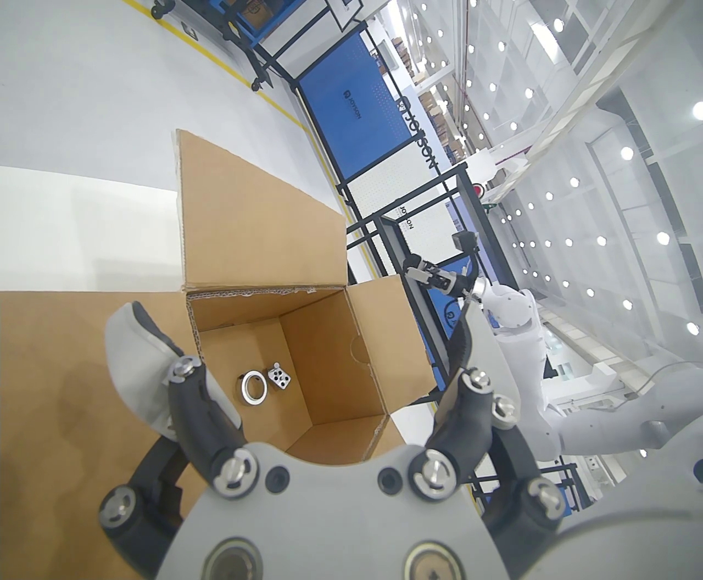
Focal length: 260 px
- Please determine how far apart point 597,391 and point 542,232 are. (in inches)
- 121.7 in
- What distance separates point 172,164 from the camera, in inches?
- 48.0 in
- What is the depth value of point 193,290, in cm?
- 20.5 cm
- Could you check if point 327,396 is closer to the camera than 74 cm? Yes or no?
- yes
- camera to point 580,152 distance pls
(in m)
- 3.852 m
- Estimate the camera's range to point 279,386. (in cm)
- 43.0 cm
